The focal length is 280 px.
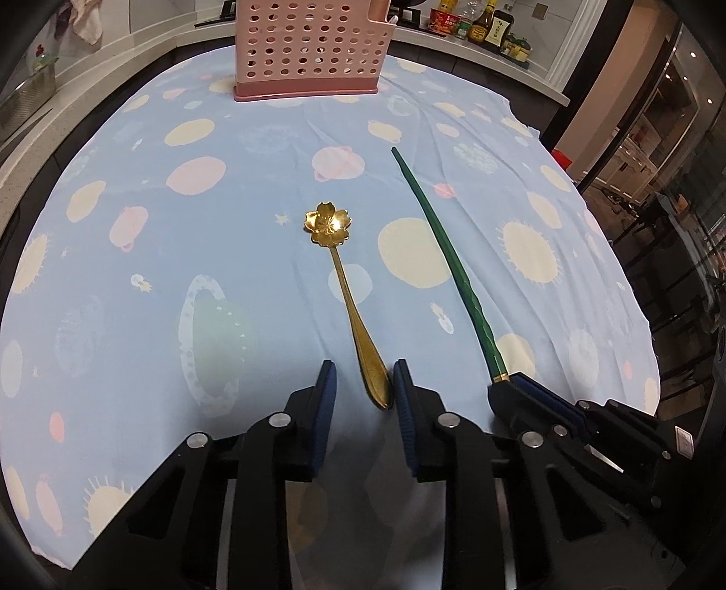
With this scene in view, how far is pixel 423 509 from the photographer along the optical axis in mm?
100

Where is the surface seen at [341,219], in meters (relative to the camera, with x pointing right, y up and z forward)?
(-0.013, 0.044, 0.159)

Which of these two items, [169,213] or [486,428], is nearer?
[486,428]

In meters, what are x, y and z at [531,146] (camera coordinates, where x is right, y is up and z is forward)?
(0.258, 0.227, 0.327)

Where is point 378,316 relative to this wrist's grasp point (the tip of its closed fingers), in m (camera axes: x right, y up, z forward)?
(0.008, 0.023, 0.014)

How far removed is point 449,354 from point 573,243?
0.208 m

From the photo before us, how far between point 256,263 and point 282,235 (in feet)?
0.079

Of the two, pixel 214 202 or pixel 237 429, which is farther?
pixel 214 202

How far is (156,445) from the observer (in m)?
0.090

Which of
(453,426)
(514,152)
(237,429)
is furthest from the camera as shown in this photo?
(514,152)

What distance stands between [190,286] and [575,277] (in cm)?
29.4

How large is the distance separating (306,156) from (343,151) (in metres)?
0.032

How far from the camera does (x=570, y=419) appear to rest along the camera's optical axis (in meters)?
0.094

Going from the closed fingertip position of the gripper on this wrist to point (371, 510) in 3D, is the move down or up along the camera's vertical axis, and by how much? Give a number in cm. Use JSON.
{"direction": "down", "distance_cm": 6.2}

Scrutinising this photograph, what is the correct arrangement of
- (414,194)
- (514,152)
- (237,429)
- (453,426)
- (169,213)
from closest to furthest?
(453,426) → (237,429) → (169,213) → (414,194) → (514,152)

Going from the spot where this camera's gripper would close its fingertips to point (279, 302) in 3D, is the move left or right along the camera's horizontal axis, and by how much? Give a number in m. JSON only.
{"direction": "left", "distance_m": 0.043}

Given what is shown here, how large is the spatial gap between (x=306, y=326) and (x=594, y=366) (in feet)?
0.705

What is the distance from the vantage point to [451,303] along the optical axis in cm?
15.8

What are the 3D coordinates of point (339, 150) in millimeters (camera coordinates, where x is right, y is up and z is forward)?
(-20, 119, 209)

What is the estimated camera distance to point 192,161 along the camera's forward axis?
17.6cm

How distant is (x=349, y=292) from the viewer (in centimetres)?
14.9

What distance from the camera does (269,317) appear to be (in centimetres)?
13.3

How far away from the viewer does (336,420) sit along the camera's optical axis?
0.380 ft

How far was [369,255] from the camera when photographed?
0.163 meters

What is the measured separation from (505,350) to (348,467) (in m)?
0.110

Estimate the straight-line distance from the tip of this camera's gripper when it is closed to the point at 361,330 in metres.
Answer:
0.019

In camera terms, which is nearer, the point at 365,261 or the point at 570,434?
the point at 570,434
